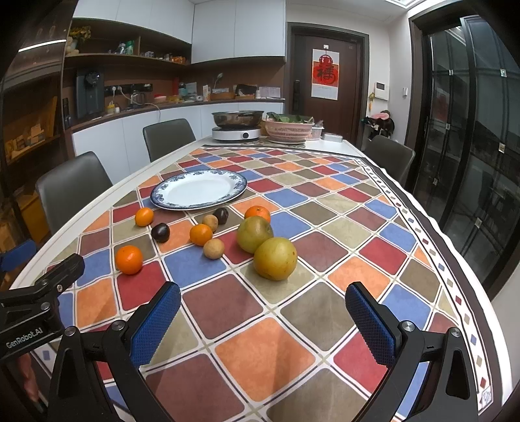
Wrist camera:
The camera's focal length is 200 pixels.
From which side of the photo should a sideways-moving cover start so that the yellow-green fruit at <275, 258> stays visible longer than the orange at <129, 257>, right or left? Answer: left
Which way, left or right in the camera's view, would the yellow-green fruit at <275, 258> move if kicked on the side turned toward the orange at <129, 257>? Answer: right
